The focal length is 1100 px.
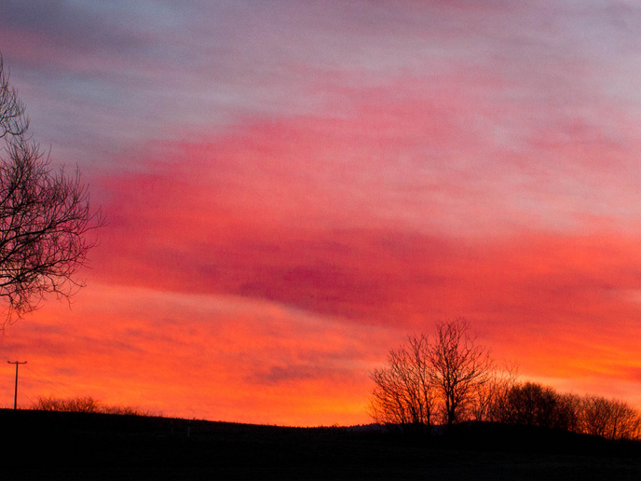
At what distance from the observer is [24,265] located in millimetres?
24253

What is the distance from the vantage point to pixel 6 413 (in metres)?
68.6

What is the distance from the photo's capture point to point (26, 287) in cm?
2434

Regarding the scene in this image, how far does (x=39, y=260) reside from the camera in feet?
80.7
